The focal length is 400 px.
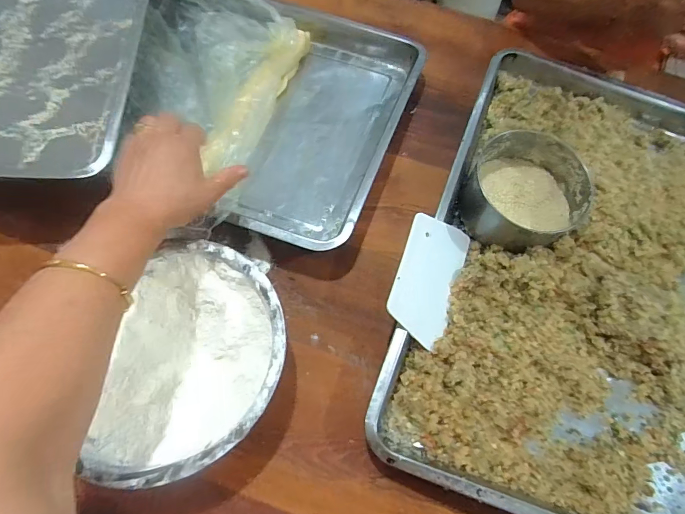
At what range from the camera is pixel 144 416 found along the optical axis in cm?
41.4

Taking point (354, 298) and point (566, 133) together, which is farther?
point (566, 133)

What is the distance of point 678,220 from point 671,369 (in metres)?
0.219

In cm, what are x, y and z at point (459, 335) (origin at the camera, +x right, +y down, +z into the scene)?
(13.5, 9.0, 45.0)

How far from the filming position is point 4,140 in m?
0.518

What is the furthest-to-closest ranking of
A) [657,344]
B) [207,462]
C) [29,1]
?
[29,1]
[657,344]
[207,462]

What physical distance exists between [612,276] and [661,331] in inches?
3.05

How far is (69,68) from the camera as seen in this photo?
1.901 feet

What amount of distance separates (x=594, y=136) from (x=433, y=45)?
0.982 ft

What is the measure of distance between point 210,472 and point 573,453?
366mm

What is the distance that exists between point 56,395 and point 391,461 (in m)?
0.273

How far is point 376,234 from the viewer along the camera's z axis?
522 millimetres

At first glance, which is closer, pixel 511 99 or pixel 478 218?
pixel 478 218

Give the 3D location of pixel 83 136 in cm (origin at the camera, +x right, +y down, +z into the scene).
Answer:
(-32.1, -15.0, 52.7)

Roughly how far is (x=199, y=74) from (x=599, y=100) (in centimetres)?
59.7

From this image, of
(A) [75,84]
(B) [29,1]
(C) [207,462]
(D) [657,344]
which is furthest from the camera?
(B) [29,1]

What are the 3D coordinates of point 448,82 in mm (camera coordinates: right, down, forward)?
(176, -286, 643)

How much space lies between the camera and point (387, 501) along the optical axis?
1.304 feet

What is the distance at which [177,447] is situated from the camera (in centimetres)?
37.4

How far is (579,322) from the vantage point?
449mm

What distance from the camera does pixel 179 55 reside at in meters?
0.639

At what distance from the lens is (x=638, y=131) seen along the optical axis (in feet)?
1.969

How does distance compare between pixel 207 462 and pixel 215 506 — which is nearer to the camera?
pixel 207 462
